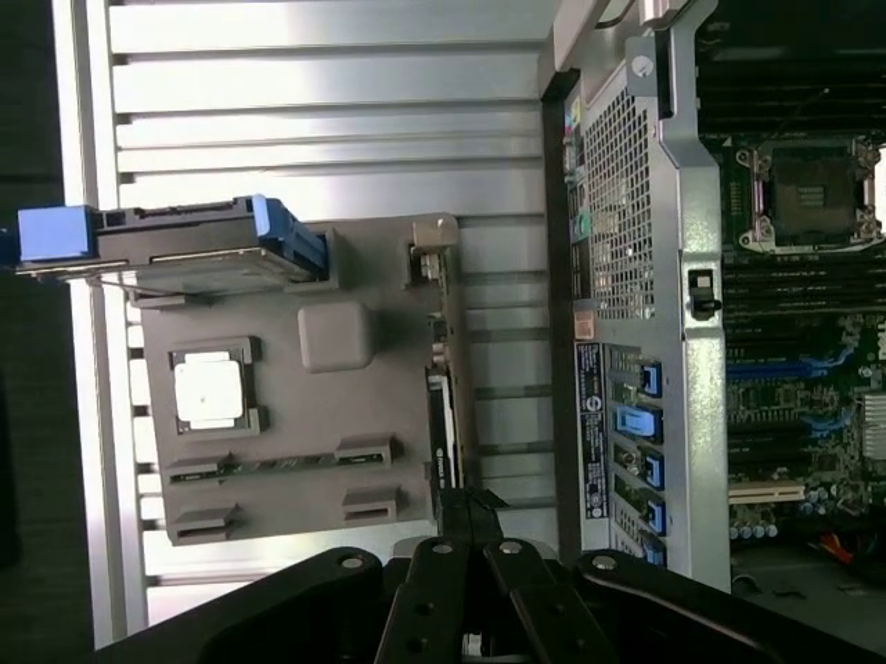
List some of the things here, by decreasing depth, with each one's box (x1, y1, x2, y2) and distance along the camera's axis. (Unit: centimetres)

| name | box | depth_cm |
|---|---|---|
| green computer motherboard | [707, 136, 886, 544] | 36.5 |
| silver computer case | [562, 0, 730, 589] | 24.3 |

